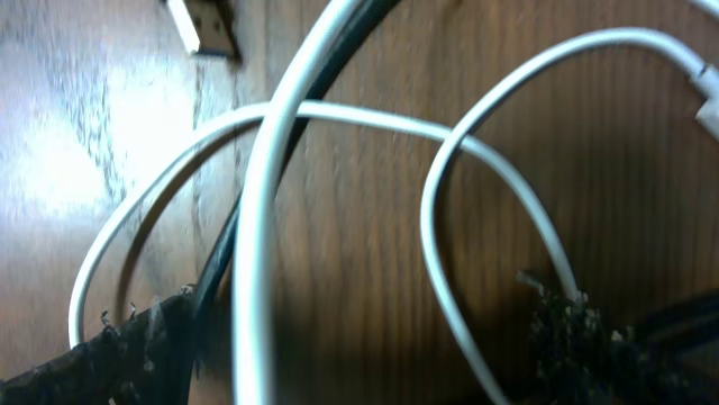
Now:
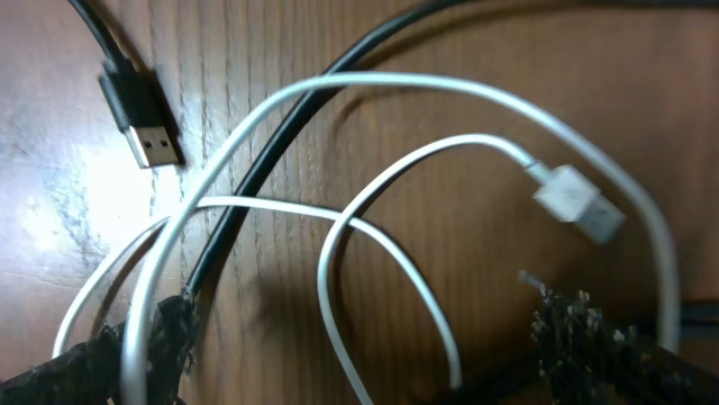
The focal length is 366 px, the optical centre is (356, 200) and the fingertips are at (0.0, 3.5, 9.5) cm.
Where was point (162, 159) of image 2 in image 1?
[214, 45]
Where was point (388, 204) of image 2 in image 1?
[507, 119]
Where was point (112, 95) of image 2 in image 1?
out of view
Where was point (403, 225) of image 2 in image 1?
[525, 147]
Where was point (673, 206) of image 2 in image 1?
out of view
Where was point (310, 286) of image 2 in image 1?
[402, 225]
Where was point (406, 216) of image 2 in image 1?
[529, 135]
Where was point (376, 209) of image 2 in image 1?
[493, 126]
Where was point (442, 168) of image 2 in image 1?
[579, 74]
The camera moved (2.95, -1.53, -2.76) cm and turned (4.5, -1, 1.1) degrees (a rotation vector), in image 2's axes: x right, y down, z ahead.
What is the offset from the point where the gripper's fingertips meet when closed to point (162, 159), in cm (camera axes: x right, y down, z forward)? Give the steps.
In image 1: (214, 45)
Lens distortion: small
With the camera's turn undone = (214, 45) rotated by (-4.5, 1, -1.1) degrees = (223, 81)
Parallax in y = 81 - 159 = -78 px
Pixels from centre = 81 - 200 = -119 px
Depth = (focal length * move down - pixels from centre * move ahead) / parallax = (366 * (-1.53) - (-119) * (-2.76)) / (-78) = (-559.98 - 328.44) / (-78) = -888.42 / (-78) = 11.4 cm
Right of the camera = (x - centre x) * depth / focal length = (162 - 356) * 11.4 / 366 = -6.0 cm
Down from the camera = (y - centre y) * depth / focal length = (159 - 200) * 11.4 / 366 = -1.3 cm
From the fingertips = (right, down, depth) - fingertips = (-6.0, -1.3, 11.4) - (0.0, 3.5, 9.5) = (-6.0, -4.8, 1.9) cm
Would closing now pinch that exact spot? no
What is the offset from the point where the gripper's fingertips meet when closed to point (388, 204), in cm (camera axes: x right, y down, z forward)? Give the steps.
In image 1: (507, 119)
Lens distortion: small
With the camera's turn undone = (507, 119) rotated by (-4.5, 1, -1.1) degrees = (511, 145)
Parallax in x = 511 - 388 = 123 px
Pixels from centre = 511 - 356 = 155 px
Depth = (focal length * move right - pixels from centre * move ahead) / parallax = (366 * 2.95 - 155 * (-2.76)) / 123 = (1079.7 - (-427.8)) / 123 = 1507.5 / 123 = 12.3 cm
Right of the camera = (x - centre x) * depth / focal length = (388 - 356) * 12.3 / 366 = 1.1 cm
Down from the camera = (y - centre y) * depth / focal length = (204 - 200) * 12.3 / 366 = 0.1 cm
From the fingertips = (right, down, depth) - fingertips = (1.1, 0.1, 12.3) - (0.0, 3.5, 9.5) = (1.1, -3.4, 2.8) cm
Would closing now pinch that exact spot? no
